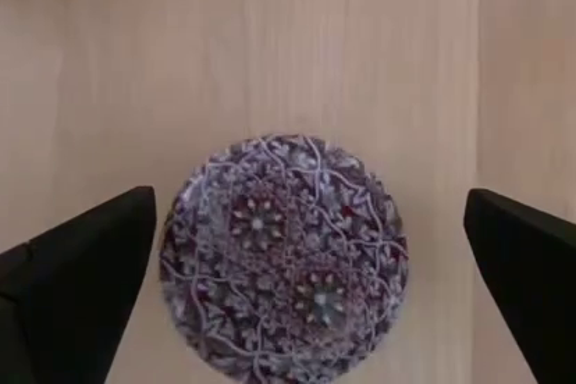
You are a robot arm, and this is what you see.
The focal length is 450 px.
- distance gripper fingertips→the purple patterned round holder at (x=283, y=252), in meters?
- From the end effector fingertips to the purple patterned round holder at (x=283, y=252) it is 0.013 metres.
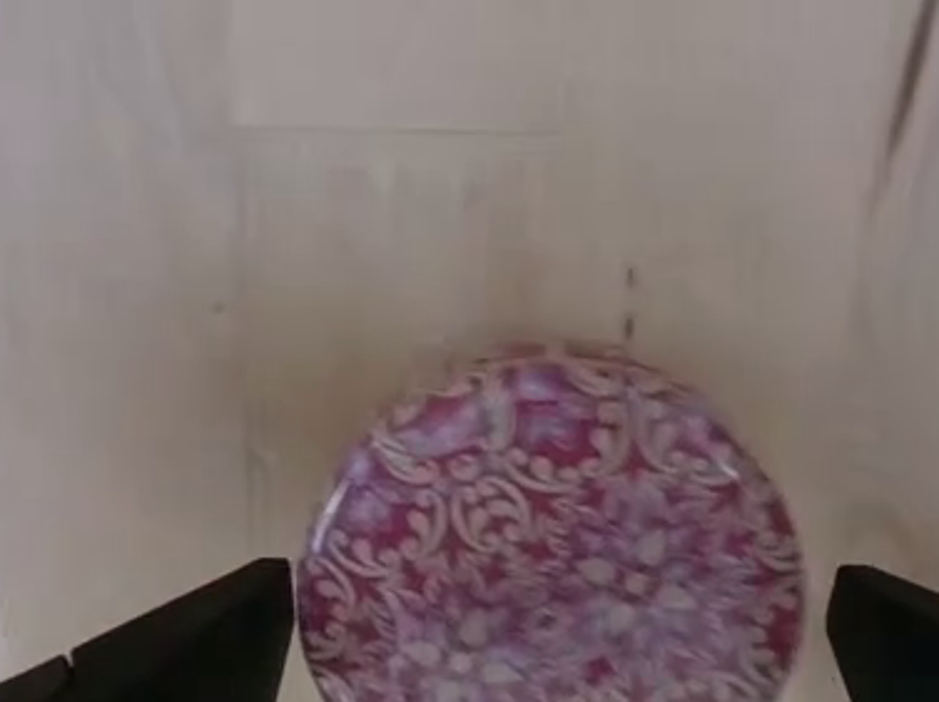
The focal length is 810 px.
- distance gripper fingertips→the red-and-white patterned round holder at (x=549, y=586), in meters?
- From the end effector fingertips to the red-and-white patterned round holder at (x=549, y=586) it is 0.015 metres.
